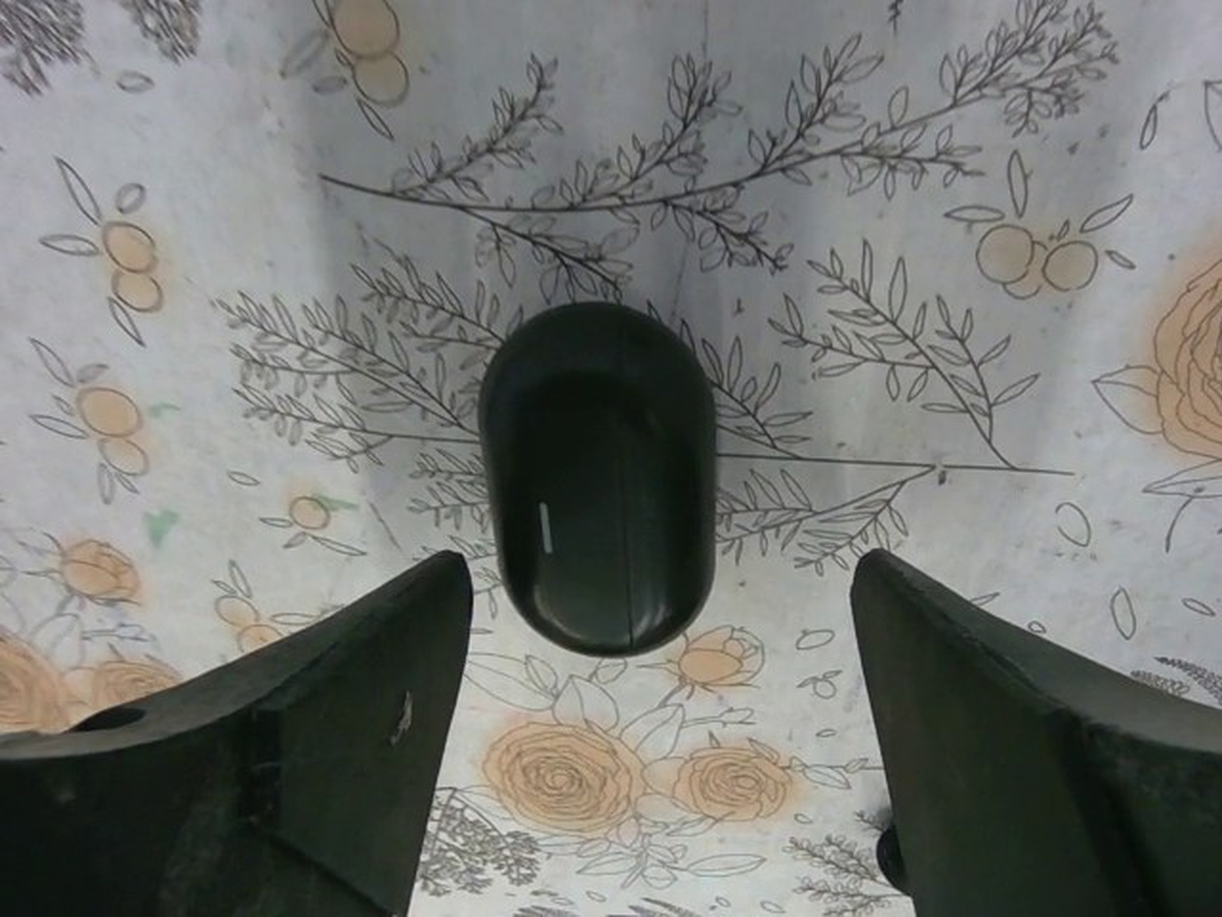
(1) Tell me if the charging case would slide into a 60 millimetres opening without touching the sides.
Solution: Yes.
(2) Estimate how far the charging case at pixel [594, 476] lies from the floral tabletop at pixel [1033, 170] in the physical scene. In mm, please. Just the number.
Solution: 82
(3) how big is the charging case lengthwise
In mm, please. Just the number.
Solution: 59
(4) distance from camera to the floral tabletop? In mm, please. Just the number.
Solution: 125
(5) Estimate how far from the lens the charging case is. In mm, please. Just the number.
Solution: 129
